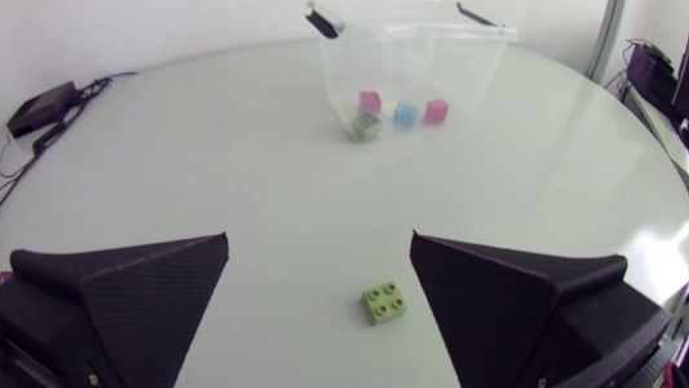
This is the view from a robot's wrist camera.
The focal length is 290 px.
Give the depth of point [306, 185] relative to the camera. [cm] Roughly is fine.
36 cm
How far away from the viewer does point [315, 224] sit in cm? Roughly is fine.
32 cm
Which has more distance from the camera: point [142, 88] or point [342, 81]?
point [142, 88]
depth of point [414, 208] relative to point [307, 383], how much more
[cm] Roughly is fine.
13 cm
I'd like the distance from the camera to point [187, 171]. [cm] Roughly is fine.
36 cm
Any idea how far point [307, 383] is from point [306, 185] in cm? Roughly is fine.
23 cm
